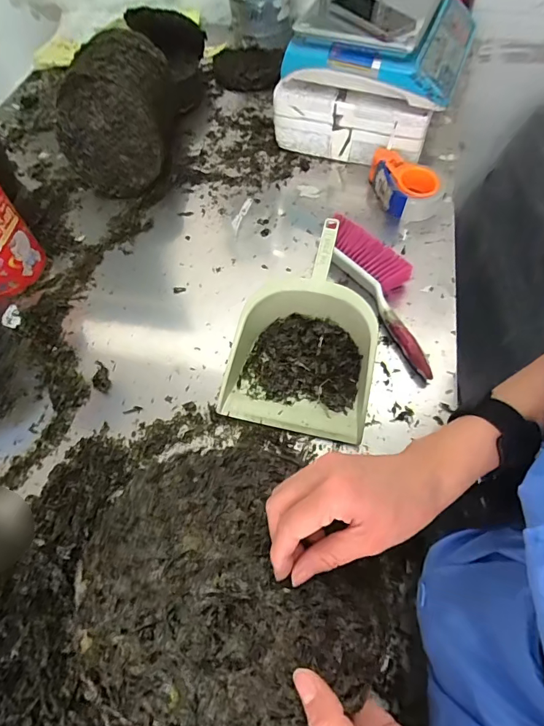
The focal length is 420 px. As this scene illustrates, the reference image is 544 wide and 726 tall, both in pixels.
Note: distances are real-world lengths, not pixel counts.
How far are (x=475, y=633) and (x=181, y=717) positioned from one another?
21.7 centimetres

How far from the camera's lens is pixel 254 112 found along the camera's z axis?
1.079 meters

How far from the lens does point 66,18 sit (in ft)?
4.698

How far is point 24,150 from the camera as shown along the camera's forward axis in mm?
1026

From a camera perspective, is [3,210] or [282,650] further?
[3,210]

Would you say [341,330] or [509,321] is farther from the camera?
[509,321]

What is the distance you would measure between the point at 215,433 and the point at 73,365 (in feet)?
0.923

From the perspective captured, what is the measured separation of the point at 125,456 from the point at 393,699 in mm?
458

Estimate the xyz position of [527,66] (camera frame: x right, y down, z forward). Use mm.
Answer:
(783, -909, 1275)

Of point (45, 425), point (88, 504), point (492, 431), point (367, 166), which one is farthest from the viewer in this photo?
point (367, 166)

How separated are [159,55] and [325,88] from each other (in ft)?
1.249

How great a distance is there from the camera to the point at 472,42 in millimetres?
1116

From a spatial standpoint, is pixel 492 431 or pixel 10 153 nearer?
pixel 492 431

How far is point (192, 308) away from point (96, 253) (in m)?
0.262

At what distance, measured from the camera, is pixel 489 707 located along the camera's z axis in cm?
28.5

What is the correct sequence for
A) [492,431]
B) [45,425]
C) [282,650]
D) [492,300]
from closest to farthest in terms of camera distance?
[282,650] < [492,431] < [45,425] < [492,300]

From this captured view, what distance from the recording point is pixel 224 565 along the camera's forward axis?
11.04 inches

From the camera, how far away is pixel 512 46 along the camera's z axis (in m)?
1.201

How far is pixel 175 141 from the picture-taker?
101.2 cm

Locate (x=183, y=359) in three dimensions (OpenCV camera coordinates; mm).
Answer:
(-150, -7, 704)

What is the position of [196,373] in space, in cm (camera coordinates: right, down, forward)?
(-12.6, 1.8, 69.1)

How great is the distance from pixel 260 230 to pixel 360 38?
0.394 metres

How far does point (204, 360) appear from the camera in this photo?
2.298ft
